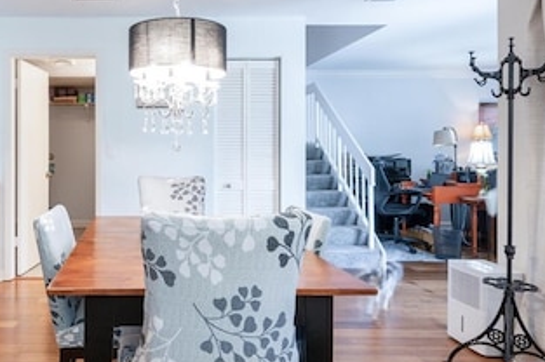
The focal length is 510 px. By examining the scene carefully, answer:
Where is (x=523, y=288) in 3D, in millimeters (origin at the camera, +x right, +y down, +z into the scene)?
(1251, 532, 2904)

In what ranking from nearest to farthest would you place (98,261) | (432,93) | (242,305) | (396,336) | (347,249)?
(242,305)
(98,261)
(396,336)
(347,249)
(432,93)

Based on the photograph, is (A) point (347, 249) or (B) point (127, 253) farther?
(A) point (347, 249)

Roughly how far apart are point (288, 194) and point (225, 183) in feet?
1.91

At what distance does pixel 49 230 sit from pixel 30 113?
3162 mm

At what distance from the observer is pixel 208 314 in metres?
1.45

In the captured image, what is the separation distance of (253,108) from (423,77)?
5.24 metres

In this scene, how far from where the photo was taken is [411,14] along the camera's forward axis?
491 cm

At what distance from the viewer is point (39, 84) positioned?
4887mm

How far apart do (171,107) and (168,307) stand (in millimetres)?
1474

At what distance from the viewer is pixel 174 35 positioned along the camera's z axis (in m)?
2.20

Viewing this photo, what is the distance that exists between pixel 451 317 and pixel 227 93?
2548 millimetres

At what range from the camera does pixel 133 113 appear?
4.49 m

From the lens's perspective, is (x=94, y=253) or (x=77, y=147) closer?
(x=94, y=253)

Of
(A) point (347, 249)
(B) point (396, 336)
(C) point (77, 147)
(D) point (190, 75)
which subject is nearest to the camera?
(D) point (190, 75)

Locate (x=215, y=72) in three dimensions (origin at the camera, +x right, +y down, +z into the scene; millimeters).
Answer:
(-276, -512, 2352)

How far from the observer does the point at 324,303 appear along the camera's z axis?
5.72ft

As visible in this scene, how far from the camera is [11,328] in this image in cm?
327

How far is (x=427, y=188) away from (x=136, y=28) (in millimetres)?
5652

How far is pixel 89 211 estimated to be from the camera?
7381mm

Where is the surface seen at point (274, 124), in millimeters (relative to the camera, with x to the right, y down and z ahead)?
(-8, -536, 4787)

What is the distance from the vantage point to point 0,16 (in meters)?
4.18

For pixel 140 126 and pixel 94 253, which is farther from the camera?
pixel 140 126
